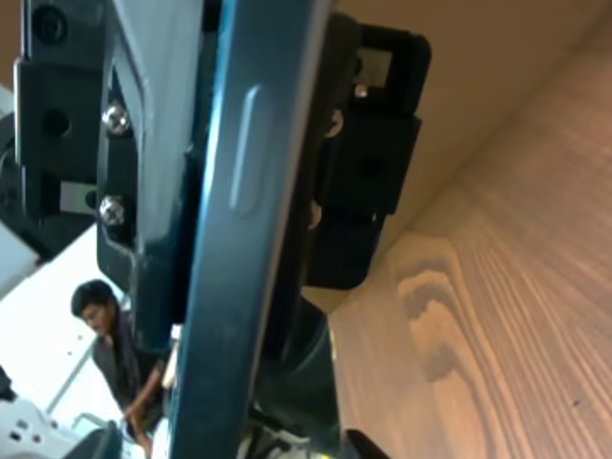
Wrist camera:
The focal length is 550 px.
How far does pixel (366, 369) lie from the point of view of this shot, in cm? Roughly 73.2 cm.
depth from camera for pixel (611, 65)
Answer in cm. 68.2 cm or so.
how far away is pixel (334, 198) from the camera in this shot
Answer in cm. 14.1 cm from the camera.
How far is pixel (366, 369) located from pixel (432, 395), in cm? Looks like 15.5 cm.
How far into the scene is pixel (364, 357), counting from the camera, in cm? Looks like 75.6 cm.
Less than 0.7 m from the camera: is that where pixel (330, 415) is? No
